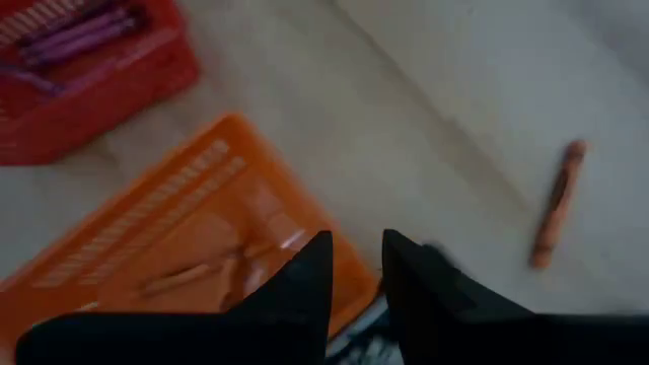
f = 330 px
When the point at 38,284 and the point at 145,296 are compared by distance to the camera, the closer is the point at 38,284.
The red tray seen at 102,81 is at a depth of 18 centimeters.
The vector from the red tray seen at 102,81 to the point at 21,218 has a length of 12 centimeters.
